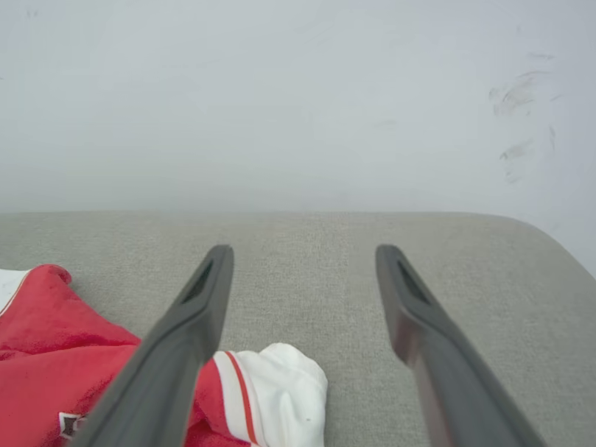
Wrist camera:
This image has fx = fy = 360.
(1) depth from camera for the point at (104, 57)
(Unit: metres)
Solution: About 0.56 metres
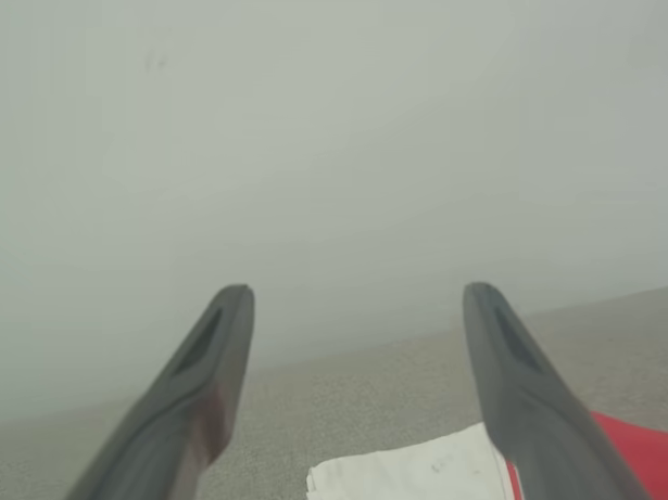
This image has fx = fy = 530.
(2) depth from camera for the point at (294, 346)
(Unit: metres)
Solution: About 0.65 metres
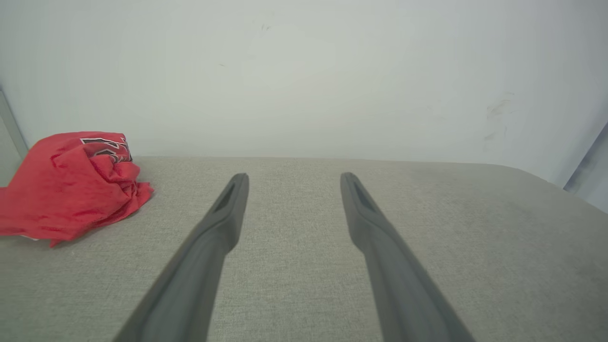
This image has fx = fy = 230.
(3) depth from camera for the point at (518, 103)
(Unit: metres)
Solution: About 0.73 metres
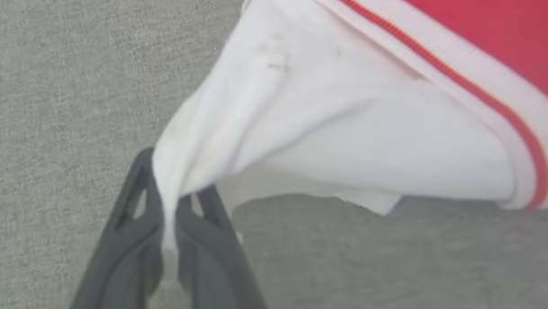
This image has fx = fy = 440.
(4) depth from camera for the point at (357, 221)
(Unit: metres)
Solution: About 0.17 metres
